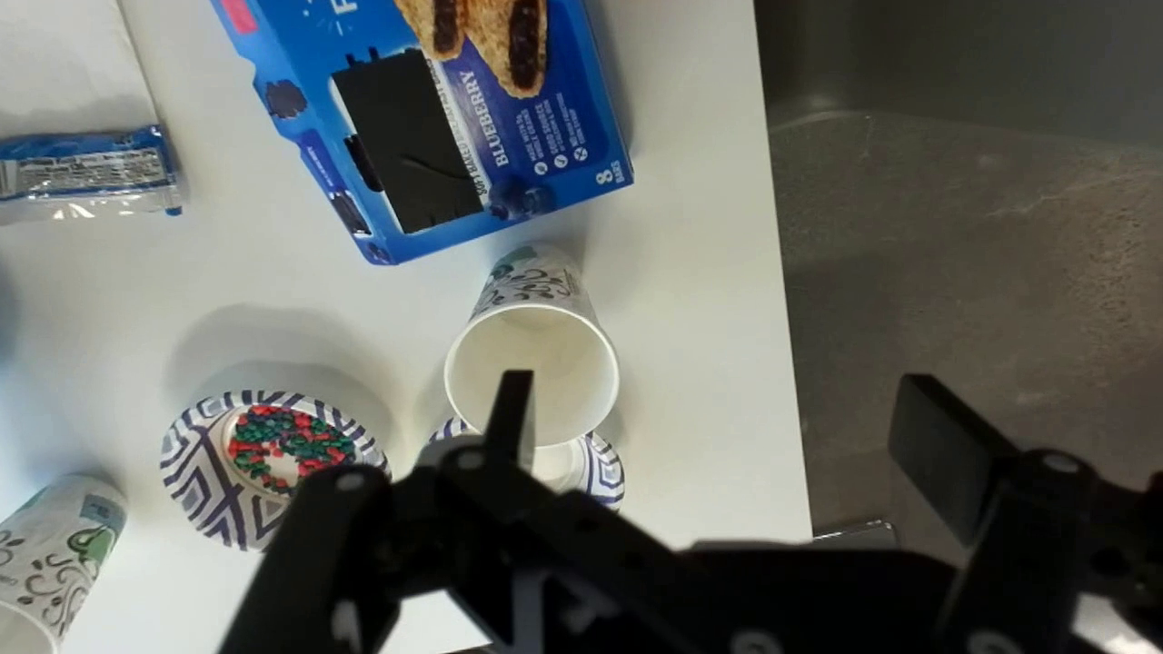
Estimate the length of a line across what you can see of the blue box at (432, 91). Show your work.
Actual size ≈ 16.5 cm
Edges: (287, 137), (592, 41)
Size in pixels = √((592 - 287)² + (137 - 41)²) = 320 px
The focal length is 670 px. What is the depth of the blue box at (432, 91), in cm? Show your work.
Depth = focal length × actual size / size in pixels = 670 × 16.5 / 320 = 34.5 cm
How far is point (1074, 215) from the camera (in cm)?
129.0
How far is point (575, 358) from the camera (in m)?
0.41
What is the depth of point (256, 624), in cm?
7.9
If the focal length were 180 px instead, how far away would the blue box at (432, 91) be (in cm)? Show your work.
Depth = focal length × actual size / size in pixels = 180 × 16.5 / 320 = 9.3 cm
